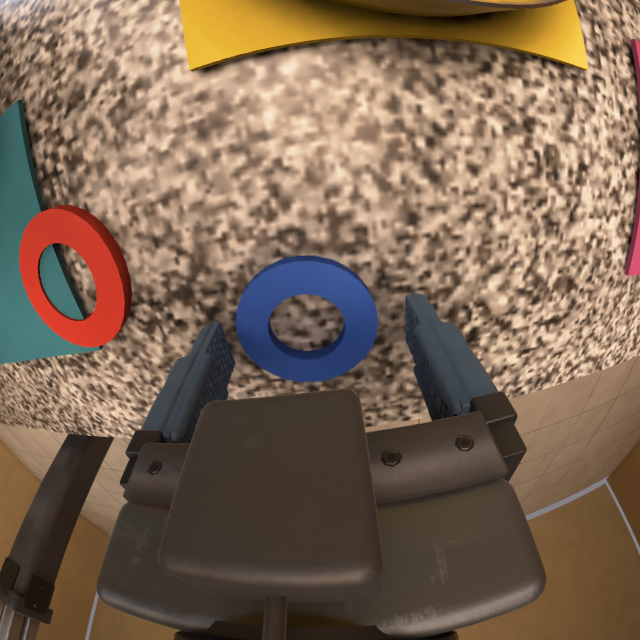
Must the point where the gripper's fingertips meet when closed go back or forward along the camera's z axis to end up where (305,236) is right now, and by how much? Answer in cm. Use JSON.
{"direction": "back", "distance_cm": 1.8}

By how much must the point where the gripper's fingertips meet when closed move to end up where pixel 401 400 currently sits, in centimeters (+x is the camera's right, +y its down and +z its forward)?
(5.8, 4.9, 4.0)

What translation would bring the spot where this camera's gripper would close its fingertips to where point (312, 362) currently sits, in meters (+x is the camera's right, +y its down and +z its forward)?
(-0.001, 0.018, 0.011)

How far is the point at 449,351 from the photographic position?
105 millimetres

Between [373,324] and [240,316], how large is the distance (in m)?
0.068

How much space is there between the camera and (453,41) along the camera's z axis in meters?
0.089

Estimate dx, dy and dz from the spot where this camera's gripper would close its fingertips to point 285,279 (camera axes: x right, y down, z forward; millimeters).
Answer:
(-13, -25, -15)

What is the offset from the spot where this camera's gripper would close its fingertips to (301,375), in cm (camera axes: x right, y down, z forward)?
(-0.8, 2.6, 1.5)

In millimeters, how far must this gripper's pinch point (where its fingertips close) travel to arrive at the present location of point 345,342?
18

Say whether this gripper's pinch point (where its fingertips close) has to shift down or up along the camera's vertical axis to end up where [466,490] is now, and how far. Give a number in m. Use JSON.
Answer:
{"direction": "down", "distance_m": 0.029}

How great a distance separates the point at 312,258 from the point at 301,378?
0.071m

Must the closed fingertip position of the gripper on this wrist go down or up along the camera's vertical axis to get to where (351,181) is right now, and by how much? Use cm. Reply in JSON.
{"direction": "up", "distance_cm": 6.7}

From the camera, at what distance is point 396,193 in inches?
5.09

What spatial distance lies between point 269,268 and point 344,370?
0.235 feet

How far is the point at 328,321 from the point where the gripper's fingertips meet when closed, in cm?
1.1

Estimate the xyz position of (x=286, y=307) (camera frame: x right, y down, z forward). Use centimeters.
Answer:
(-1.7, -0.7, 16.0)

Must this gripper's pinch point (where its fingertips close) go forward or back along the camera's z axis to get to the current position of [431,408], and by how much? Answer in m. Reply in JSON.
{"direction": "back", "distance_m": 0.045}

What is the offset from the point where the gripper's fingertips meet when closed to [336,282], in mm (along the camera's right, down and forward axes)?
(11, -23, -14)

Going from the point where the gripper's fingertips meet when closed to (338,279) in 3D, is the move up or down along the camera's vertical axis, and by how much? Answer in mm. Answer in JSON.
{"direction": "up", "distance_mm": 25}

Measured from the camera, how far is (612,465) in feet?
7.266
